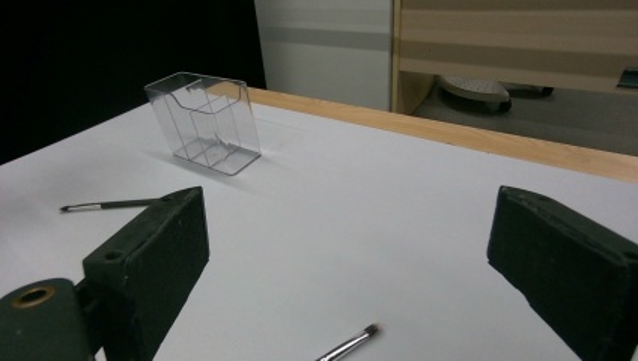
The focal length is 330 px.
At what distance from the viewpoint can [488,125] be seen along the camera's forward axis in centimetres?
164.6

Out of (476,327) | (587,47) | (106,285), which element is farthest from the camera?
(587,47)

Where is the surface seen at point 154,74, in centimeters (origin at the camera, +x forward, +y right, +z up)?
(115.0, -58.1, 37.3)

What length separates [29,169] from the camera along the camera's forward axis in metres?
0.473

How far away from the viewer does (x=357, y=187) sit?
368mm

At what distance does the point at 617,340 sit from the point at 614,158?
45.1 centimetres

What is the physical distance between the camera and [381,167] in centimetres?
39.4

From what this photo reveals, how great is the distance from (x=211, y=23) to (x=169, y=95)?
3.579ft

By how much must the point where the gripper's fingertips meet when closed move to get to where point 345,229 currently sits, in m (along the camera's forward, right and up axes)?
(0.204, 0.017, -0.041)

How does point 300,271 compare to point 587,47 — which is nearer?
point 300,271

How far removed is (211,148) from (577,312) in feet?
1.243

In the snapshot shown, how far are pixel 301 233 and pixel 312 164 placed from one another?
12.1 centimetres

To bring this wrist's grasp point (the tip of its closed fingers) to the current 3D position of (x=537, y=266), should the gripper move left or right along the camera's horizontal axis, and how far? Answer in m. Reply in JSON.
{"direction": "right", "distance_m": 0.044}

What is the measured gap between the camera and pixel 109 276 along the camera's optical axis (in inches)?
2.33

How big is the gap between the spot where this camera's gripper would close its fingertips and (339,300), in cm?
16.7

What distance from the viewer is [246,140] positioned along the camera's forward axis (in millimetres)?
414

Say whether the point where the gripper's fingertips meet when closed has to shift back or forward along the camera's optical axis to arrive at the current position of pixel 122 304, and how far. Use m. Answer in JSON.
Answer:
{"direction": "back", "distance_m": 0.052}

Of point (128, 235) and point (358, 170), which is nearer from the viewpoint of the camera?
point (128, 235)

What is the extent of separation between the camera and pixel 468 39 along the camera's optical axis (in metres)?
1.279

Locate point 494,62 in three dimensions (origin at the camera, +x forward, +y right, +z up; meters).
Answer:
(1.273, 0.689, 0.461)

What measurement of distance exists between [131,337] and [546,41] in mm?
1459

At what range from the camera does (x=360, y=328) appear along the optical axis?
23.5cm

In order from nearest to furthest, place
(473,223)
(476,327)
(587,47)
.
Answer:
(476,327) < (473,223) < (587,47)

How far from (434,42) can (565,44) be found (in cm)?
45.2

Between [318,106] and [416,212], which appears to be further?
[318,106]

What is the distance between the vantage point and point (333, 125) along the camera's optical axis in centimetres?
49.4

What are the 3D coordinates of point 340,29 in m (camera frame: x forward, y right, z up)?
(1.505, 0.103, 0.696)
